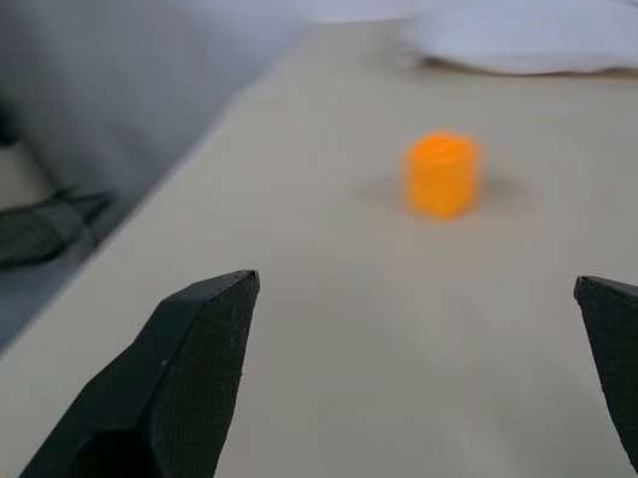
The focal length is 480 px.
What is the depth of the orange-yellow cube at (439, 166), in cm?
30.0
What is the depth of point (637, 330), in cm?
8.0
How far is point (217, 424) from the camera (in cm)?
7.9
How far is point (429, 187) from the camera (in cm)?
28.5
